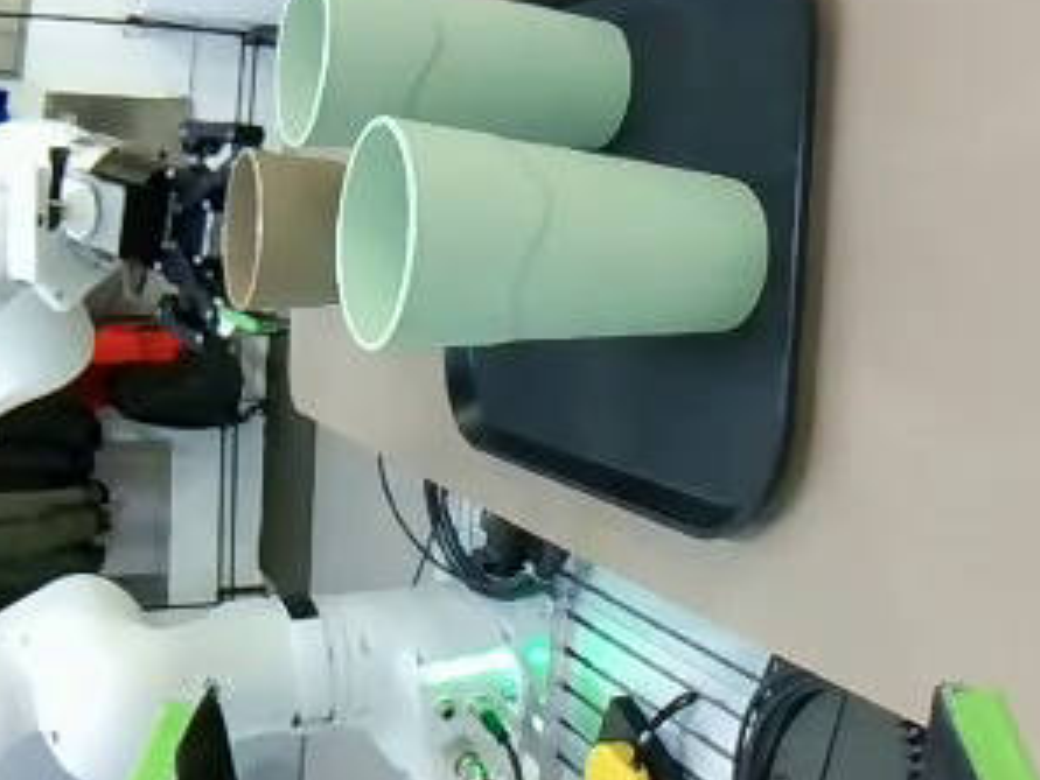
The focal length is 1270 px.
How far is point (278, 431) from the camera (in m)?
4.36
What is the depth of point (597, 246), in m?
0.47
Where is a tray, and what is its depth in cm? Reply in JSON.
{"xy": [670, 428], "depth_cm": 57.5}
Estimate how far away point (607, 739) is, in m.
0.89
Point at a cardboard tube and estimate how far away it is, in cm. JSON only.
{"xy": [281, 201], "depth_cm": 62.1}
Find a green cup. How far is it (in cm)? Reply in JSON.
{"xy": [477, 236], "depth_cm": 44.1}
